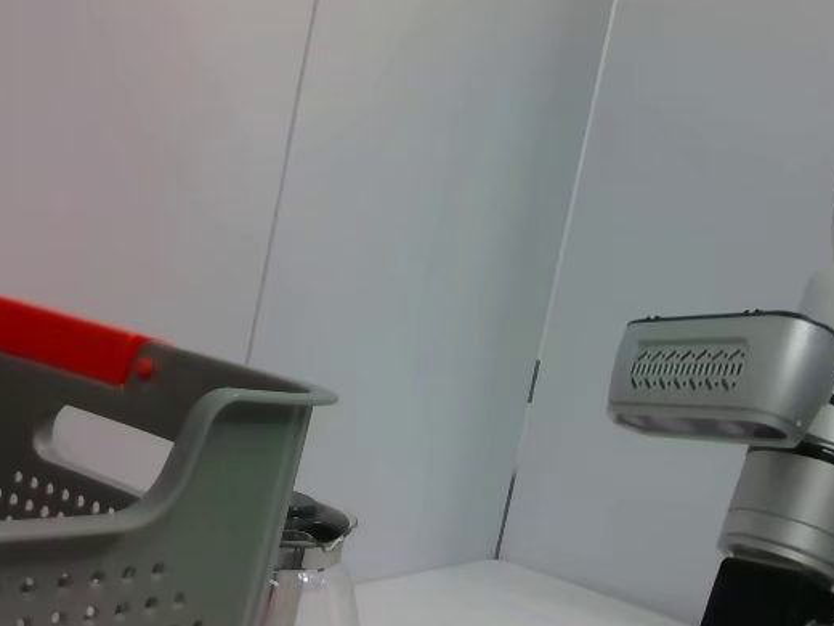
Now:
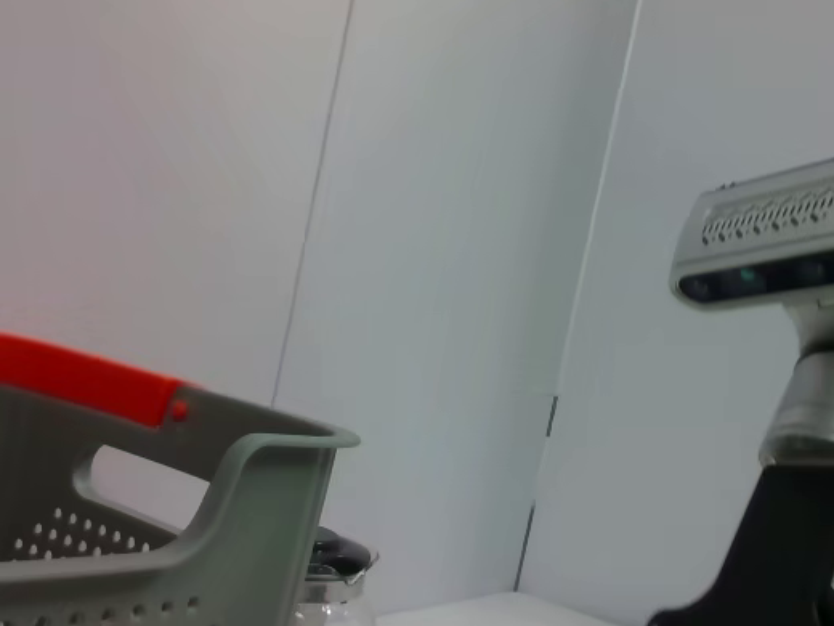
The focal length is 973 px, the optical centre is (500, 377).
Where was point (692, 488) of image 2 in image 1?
[675, 455]
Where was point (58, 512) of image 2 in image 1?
[19, 476]
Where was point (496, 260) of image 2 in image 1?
[477, 221]
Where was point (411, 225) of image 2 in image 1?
[390, 182]
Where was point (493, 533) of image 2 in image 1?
[474, 500]
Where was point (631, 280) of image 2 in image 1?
[615, 243]
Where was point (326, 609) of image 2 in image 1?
[303, 576]
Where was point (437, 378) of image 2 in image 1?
[417, 341]
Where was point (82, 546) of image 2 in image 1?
[44, 511]
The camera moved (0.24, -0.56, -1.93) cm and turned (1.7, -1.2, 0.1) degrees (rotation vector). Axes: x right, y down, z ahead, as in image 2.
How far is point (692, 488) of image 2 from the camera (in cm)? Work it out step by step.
Match in image 1: (675, 455)
Lens distortion: small
With the camera's turn undone = (675, 455) rotated by (-1.7, 1.2, -0.1) degrees = (697, 484)
Disparity in x = 697 − 692 = 5 px, too small to triangulate
Depth by eye ≈ 94.7 cm
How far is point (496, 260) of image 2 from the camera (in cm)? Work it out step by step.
Match in image 1: (477, 221)
Lens distortion: small
With the camera's turn undone = (477, 221) rotated by (-1.7, 1.2, -0.1) degrees = (497, 251)
Disparity in y = 251 − 260 = -9 px, too small to triangulate
Depth by eye ≈ 88.8 cm
